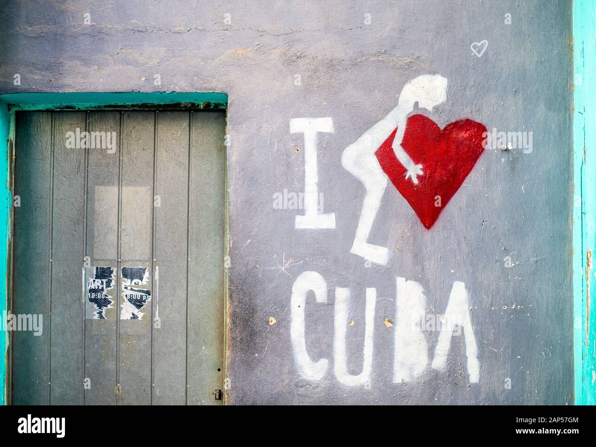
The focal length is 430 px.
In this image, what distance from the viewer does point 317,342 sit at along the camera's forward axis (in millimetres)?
2277

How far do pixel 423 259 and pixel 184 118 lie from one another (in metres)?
1.53

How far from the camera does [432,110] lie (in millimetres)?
2281

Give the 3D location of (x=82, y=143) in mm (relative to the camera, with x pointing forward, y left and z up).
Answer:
(2452, 1221, 453)

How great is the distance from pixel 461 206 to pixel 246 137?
3.92ft

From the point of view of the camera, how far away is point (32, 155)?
2438mm

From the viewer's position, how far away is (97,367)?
2418 mm

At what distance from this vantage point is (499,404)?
2.28 meters

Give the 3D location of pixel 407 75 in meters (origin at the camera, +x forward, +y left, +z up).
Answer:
(2.28, -0.58, 0.78)

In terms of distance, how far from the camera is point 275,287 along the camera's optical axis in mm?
2281

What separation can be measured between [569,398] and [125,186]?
266 centimetres

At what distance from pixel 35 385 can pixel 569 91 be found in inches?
130

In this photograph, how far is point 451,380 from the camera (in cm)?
227

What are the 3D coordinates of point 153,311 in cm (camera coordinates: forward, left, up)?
(242, 81, -49)

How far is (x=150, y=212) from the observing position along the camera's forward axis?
2.43 metres

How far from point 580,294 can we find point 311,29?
6.47ft

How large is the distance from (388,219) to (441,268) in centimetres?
37
